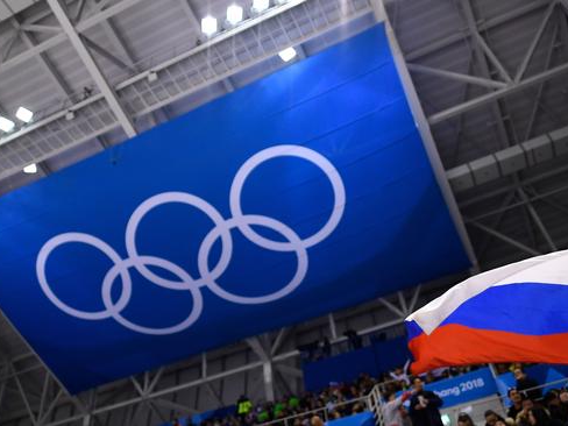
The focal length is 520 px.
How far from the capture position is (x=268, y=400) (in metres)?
18.7

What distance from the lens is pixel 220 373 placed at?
69.3 ft

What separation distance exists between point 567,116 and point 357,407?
37.8ft

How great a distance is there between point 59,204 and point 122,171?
241 cm

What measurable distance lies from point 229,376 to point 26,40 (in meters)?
14.5

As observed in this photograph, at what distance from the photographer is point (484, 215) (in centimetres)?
1803

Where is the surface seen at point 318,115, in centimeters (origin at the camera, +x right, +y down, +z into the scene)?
(94, -263, 1408)

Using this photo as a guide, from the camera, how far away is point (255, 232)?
1570cm

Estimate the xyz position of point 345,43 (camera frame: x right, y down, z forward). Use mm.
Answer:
(1585, -4381, 13413)

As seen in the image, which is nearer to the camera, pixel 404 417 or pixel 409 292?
pixel 404 417

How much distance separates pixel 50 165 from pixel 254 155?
8262mm

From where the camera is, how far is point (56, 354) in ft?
63.0

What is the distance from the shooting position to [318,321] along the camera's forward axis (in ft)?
69.2

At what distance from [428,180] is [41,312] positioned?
1361 centimetres

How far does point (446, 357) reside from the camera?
16.2 feet

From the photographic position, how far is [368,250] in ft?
52.2

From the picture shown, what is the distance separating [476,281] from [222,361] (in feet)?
60.5

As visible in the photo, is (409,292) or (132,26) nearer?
(132,26)

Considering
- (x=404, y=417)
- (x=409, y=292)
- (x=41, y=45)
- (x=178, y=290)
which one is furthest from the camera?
(x=409, y=292)

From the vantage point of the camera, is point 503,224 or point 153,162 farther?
point 503,224

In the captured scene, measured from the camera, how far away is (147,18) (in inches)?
607

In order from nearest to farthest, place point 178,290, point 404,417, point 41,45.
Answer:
point 404,417 < point 41,45 < point 178,290

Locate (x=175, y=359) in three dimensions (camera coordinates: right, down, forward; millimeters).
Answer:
(-3911, 5265, 18951)
